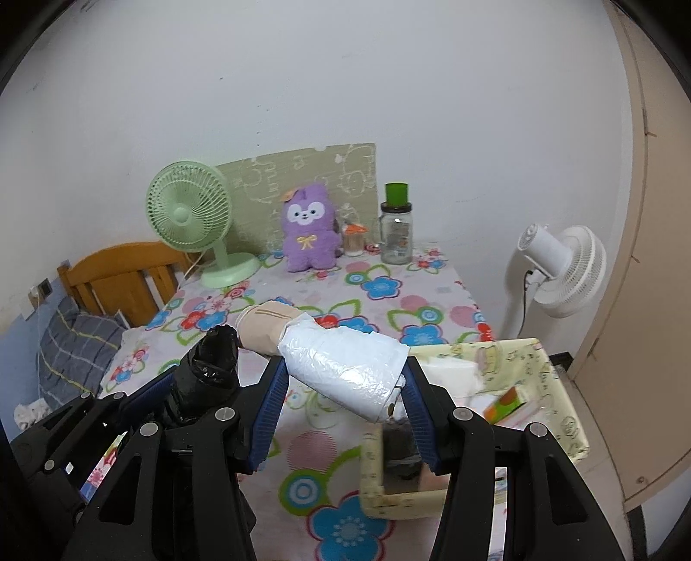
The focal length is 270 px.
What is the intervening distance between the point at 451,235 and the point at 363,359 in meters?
0.722

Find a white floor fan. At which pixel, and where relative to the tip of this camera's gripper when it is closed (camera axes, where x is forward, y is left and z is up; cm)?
(557,268), offset (42.4, -58.8, 11.2)

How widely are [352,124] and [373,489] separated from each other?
0.708 meters

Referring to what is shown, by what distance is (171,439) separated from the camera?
63 mm

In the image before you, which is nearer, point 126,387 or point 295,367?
point 295,367

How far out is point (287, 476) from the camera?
0.791 ft

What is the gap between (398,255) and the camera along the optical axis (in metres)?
0.610

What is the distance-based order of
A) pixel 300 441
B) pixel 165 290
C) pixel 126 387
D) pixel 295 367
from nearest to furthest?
pixel 295 367
pixel 300 441
pixel 126 387
pixel 165 290

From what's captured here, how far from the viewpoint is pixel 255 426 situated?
0.073 metres

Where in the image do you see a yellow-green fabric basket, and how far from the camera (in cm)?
[557, 389], 18.5 cm

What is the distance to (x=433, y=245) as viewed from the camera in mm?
700

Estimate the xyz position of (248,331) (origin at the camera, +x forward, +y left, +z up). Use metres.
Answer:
(0.124, 0.046, -0.017)

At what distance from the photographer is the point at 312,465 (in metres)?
0.252

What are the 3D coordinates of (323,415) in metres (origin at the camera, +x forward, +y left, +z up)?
(0.309, 0.024, -0.150)

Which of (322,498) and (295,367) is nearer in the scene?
(295,367)

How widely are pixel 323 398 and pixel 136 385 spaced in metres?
0.350

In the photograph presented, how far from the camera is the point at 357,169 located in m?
0.641

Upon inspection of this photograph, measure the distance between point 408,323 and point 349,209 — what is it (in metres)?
0.392

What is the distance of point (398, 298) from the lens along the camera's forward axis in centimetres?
50.8
